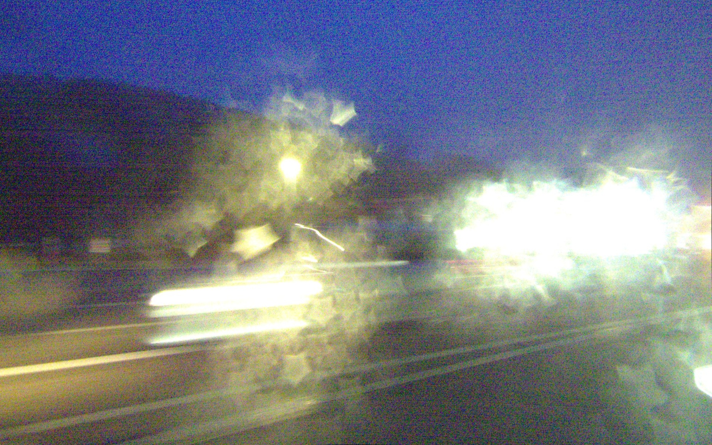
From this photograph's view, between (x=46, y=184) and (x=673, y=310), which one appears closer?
(x=673, y=310)

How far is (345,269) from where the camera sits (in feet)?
14.9

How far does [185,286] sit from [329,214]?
1059 inches

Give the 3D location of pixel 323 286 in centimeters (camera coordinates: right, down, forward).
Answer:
(-44, 74, 455)

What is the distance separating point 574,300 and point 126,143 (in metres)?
48.9

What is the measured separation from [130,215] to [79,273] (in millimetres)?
40118

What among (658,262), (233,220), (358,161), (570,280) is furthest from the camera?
(358,161)

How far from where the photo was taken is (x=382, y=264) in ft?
15.5

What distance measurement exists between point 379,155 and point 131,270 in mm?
37216

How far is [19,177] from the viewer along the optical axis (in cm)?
6769

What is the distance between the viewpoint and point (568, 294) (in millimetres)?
7623

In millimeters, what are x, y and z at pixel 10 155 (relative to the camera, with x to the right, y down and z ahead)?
(-63838, -12179, 66972)

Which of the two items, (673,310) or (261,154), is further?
(261,154)

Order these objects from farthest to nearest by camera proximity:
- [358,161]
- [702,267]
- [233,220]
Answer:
1. [358,161]
2. [233,220]
3. [702,267]

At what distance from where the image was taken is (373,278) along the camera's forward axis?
461 cm

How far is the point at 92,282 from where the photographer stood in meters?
7.77

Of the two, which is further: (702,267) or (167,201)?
(167,201)

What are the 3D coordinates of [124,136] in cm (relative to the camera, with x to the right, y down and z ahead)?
(-2861, -1041, 4454)

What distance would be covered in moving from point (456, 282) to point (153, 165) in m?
46.6

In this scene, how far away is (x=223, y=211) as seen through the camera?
1556 inches

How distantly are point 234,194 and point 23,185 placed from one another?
59923mm

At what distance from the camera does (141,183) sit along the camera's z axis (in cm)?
4701

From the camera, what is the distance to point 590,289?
8.41 meters
